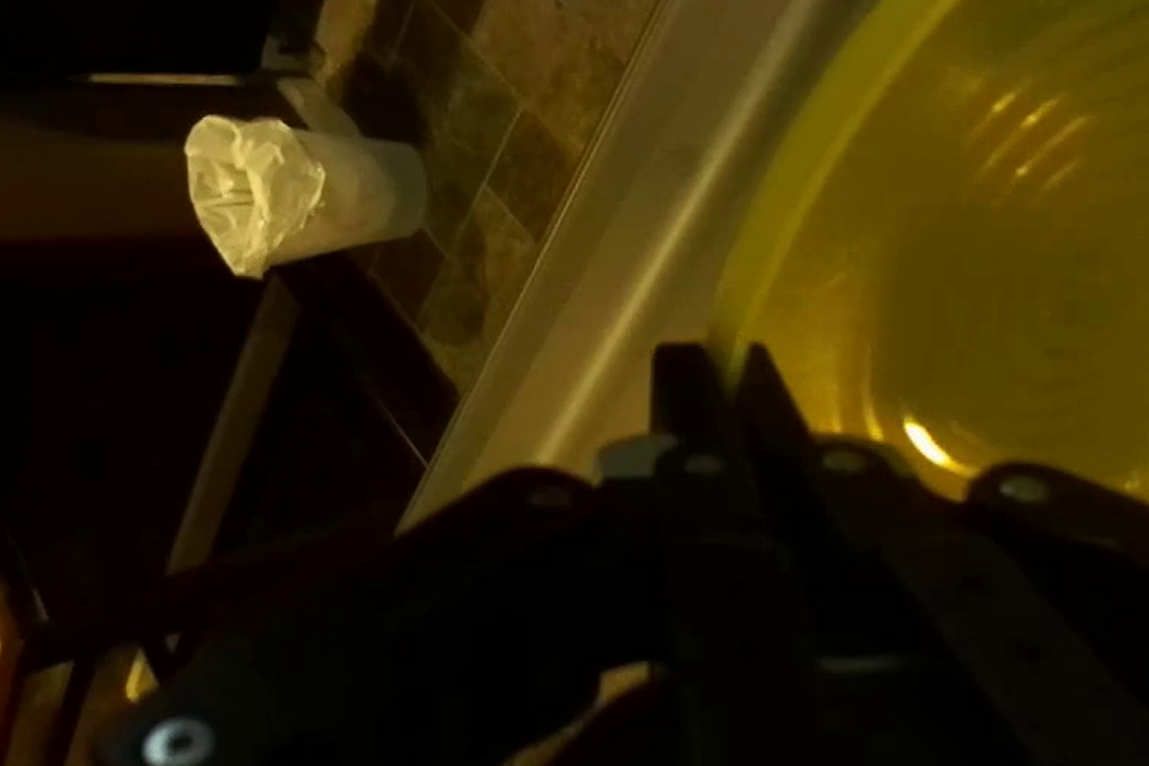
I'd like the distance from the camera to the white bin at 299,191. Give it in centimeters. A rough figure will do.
165

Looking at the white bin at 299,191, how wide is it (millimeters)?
202

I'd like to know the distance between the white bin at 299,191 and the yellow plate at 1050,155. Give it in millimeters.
1529

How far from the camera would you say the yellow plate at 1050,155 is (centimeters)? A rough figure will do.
19

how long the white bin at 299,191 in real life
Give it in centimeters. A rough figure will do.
38

